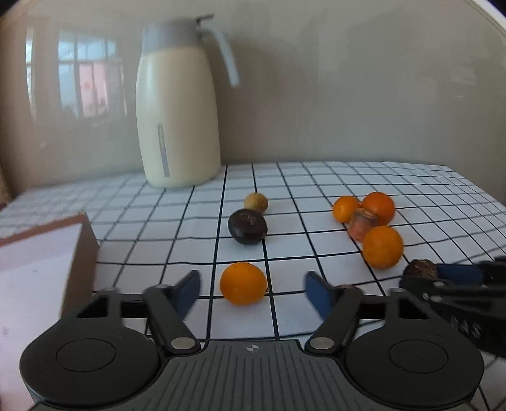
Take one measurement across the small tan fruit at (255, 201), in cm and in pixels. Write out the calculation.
Actual size ≈ 2.8 cm
Opposite edges: (244, 198), (267, 205)
Apparent size = √((267 − 244)² + (205 − 198)²) = 24 px
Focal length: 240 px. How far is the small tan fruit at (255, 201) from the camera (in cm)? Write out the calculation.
Distance = focal length × actual size ÷ apparent size = 240 × 2.8 ÷ 24 = 28.0 cm
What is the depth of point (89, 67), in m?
0.325
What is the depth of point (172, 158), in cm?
32.5
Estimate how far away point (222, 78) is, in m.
0.376
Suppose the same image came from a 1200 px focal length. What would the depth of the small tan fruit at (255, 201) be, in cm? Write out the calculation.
Distance = focal length × actual size ÷ apparent size = 1200 × 2.8 ÷ 24 = 140.0 cm
